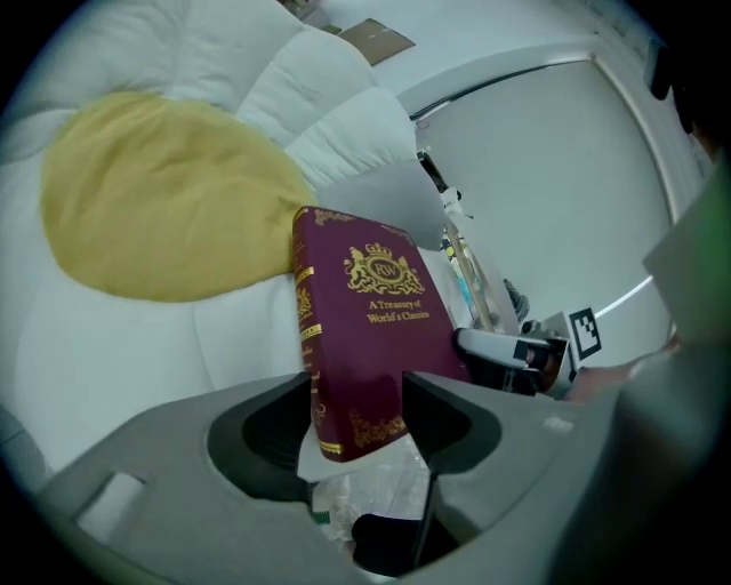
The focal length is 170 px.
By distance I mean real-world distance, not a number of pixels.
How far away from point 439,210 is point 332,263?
13.74 inches

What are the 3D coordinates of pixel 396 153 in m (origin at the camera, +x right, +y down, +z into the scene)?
(0.079, -0.343, 0.363)

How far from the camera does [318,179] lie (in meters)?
0.34

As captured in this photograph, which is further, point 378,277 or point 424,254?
point 424,254

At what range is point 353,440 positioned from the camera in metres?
0.09

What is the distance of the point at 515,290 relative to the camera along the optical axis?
2.734 feet

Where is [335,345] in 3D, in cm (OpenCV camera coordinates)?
(-2.1, 3.8, 11.5)

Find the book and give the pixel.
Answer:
(371,307)

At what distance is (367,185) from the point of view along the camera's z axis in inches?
13.58

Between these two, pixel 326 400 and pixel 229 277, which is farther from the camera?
pixel 229 277

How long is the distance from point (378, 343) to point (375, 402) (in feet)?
0.14

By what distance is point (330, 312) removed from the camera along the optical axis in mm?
126

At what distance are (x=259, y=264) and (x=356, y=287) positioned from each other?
10.2cm

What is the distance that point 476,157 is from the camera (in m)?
0.79

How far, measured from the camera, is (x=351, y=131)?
0.31 metres

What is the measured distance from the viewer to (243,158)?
18.0 cm

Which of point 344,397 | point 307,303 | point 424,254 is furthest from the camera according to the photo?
point 424,254

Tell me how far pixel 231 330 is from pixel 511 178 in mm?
1360
